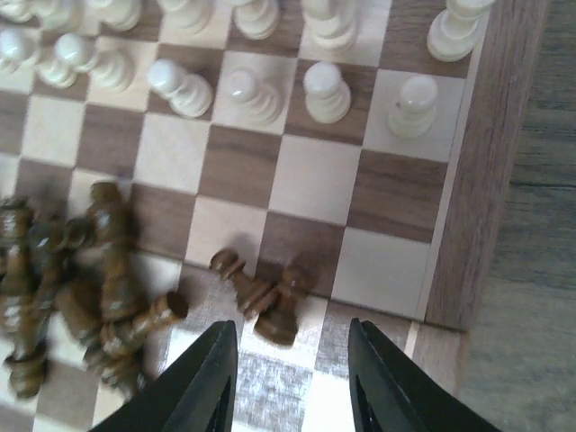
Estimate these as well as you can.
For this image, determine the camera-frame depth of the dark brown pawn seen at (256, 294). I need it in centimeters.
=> approximately 12.4 cm
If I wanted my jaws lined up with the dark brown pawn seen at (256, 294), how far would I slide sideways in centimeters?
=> left: 1.2 cm
